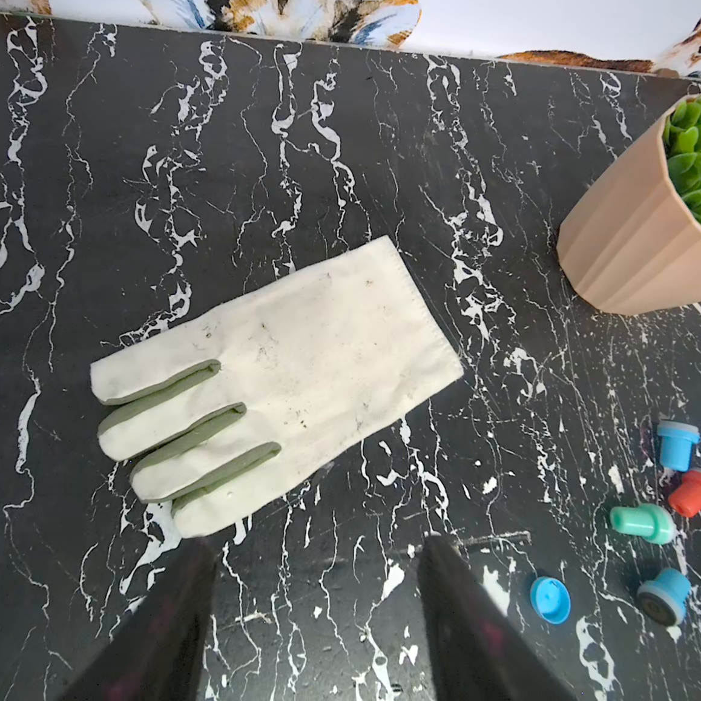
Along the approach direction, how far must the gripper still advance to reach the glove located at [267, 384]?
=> 185 millimeters
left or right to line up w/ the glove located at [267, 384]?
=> left
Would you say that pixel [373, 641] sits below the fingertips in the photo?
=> yes
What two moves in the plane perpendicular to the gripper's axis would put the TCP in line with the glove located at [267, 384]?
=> left 39 millimeters and down 79 millimeters
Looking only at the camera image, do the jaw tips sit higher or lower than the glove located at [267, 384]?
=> lower
